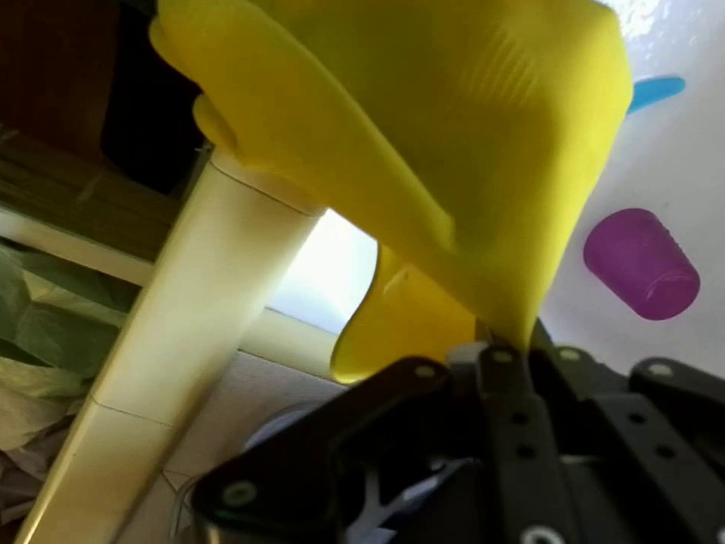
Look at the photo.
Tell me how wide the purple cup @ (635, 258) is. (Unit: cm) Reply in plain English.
A grasp on the purple cup @ (635, 258) requires a jaw opening of about 6.6 cm.
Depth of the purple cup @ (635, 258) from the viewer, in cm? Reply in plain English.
In camera coordinates, the purple cup @ (635, 258) has a depth of 46.2 cm.
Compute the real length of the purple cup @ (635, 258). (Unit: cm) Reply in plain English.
In the real world, the longest dimension of the purple cup @ (635, 258) is about 10.2 cm.
